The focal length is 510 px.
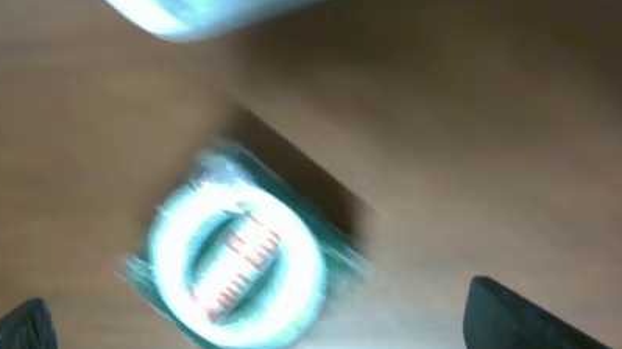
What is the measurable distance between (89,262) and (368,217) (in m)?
0.12

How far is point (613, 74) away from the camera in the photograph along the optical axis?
0.18 metres

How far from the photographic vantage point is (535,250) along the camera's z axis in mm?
188

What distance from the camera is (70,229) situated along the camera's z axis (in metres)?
0.21

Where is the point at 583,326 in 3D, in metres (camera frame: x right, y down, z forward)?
(0.092, 0.051, 0.187)

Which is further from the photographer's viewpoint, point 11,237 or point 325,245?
point 11,237

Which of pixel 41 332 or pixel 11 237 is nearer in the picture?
pixel 41 332

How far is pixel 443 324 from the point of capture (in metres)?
0.19

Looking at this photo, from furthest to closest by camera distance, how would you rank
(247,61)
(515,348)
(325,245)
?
(247,61) > (325,245) > (515,348)

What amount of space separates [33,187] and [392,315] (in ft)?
0.52

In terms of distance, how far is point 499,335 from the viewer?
0.08 metres

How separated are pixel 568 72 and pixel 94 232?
0.19 meters

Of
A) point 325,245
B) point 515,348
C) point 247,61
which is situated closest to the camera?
point 515,348

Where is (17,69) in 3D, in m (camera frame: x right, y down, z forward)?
(-0.131, -0.047, 0.209)

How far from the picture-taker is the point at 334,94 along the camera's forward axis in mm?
194

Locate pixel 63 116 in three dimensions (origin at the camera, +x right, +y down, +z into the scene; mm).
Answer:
(-108, -25, 207)

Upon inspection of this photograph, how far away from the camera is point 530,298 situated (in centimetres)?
18.8

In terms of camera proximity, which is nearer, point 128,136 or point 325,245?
point 325,245

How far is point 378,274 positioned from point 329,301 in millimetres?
21

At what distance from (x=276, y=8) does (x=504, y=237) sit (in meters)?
0.12

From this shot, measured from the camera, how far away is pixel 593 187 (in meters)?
0.19

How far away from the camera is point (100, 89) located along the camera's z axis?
0.20m

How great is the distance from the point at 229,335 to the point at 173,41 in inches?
4.60
